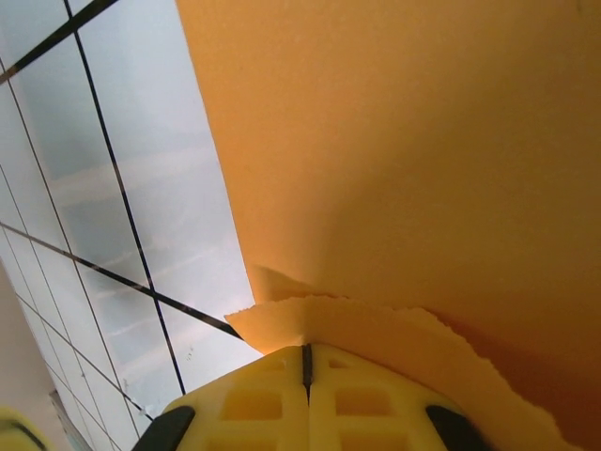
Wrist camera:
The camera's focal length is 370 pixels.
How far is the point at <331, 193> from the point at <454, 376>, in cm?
About 4.0 centimeters.
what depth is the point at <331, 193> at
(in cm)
The camera is 7.2 centimeters from the point at <331, 193>.
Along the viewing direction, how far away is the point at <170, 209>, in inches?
4.6 inches or so.
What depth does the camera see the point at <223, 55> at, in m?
0.079 meters.
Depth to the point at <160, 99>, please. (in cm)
The camera is 10.1 centimeters from the point at <160, 99>.
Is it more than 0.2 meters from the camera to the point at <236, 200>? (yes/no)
No
